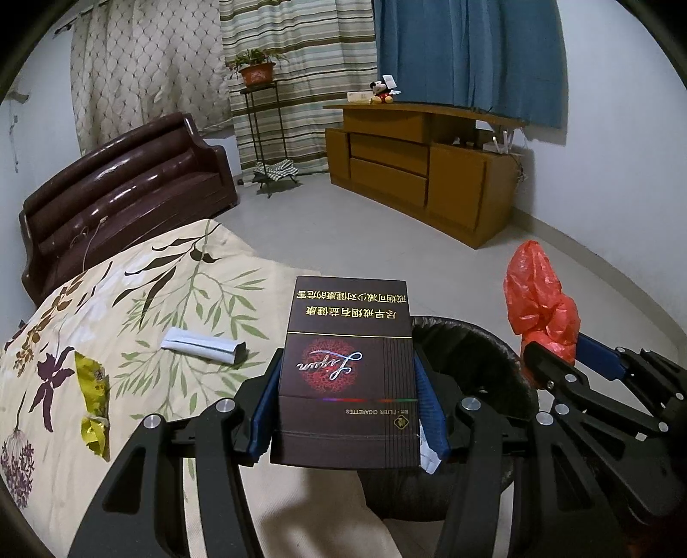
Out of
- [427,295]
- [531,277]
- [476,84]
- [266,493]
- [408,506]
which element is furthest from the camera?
[476,84]

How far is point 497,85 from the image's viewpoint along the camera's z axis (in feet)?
3.238

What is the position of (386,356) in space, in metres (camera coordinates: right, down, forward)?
(0.016, 0.027, 0.103)

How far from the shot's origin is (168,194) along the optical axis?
1.529 m

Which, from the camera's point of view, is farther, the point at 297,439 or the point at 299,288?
the point at 299,288

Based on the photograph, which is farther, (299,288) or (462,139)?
(462,139)

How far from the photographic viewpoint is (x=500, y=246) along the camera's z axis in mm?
1272

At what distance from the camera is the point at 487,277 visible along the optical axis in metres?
1.097

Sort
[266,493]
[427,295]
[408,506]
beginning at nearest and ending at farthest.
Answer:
[266,493] < [408,506] < [427,295]

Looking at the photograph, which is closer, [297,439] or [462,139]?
[297,439]

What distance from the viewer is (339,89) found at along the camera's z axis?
1.775m

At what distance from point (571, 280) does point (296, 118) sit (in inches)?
93.15

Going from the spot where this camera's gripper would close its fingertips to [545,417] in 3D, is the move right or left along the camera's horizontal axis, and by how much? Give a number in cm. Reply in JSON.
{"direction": "right", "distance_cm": 6.4}

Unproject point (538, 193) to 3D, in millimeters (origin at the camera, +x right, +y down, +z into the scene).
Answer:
(1165, -580, 1222)

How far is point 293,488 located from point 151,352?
173mm

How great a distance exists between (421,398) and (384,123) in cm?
153.7

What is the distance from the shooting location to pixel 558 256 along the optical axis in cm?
117.9

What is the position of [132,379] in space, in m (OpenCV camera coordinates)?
(-0.187, 0.078, 0.162)

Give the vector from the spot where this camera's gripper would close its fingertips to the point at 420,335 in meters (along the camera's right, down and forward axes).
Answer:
(0.094, 0.026, 0.199)

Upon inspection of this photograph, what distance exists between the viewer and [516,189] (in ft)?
3.986

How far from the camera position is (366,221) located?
1.549 meters

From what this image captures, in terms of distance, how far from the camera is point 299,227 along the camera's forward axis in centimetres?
157.1

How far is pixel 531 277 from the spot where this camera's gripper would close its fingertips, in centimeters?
12.5

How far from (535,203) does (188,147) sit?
277.7cm

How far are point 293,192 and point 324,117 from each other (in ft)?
2.468

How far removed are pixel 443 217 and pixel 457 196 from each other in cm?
16.8

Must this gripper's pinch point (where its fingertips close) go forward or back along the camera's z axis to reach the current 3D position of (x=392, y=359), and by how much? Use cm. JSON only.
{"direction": "back", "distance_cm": 2.8}
